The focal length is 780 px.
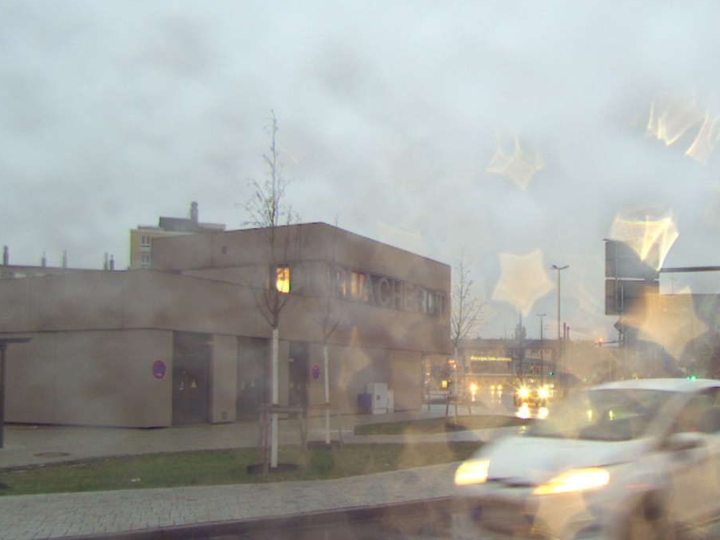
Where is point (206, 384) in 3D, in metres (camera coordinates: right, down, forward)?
(-4.96, 3.59, 25.88)

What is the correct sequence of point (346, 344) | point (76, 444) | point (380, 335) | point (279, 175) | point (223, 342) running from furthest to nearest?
point (380, 335)
point (346, 344)
point (223, 342)
point (76, 444)
point (279, 175)

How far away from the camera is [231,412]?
87.1 ft

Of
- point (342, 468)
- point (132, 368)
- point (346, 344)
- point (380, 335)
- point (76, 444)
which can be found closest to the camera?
point (342, 468)

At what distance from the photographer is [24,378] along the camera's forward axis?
85.1ft

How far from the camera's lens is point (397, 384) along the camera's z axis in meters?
37.2

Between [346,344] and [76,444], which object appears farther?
[346,344]

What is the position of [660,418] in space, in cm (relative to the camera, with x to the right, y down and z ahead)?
(255, 120, 634)

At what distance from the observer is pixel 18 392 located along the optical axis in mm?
25885

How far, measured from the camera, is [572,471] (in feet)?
19.8

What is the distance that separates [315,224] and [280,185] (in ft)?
60.2

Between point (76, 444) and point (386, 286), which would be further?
point (386, 286)

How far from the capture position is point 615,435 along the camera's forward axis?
632cm

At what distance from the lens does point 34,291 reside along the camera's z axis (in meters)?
26.1

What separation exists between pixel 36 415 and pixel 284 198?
1561 centimetres

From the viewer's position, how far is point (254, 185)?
13713mm

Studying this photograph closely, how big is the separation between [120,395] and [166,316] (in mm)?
2610

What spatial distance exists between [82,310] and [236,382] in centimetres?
558

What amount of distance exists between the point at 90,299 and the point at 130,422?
3641 mm

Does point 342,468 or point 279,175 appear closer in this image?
point 342,468

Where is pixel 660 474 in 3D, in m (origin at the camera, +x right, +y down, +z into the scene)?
(2.41, 1.56, 5.92)

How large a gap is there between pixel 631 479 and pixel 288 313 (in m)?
24.4

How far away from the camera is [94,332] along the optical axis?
78.2 ft
